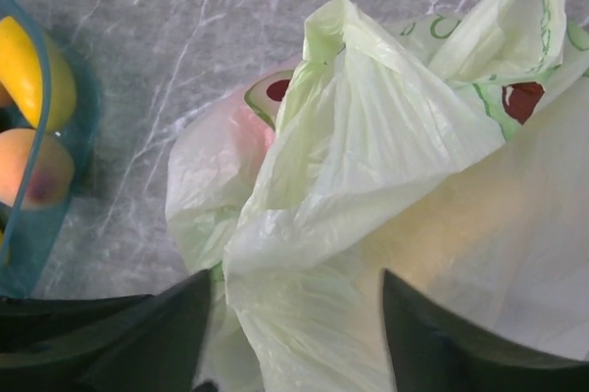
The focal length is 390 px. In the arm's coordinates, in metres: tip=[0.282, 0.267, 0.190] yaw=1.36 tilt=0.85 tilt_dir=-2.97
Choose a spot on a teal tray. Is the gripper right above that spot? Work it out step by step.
Teal tray: pixel (31, 230)
Where the gripper would land: (390, 234)
Offset right in the picture ≈ -0.398 m
Offset up in the picture ≈ -0.007 m
Picture right, in the arm's axes = (cos(yaw), sin(yaw)) = (cos(1.36), sin(1.36)) = (0.209, 0.978)
Picture up, in the arm's axes = (-sin(yaw), cos(yaw)) = (-0.978, 0.209)
Move = offset right × picture right + offset up × picture up = -0.398 × (0.209, 0.978) + (-0.007) × (-0.978, 0.209) = (-0.076, -0.391) m
New position = tip + move = (0.282, 0.267) + (-0.076, -0.391) = (0.206, -0.124) m
Length of the move = √((-0.076)² + (-0.391)²) = 0.398 m
Lined up (within 0.02 m)? 0.398 ≥ 0.02, so no
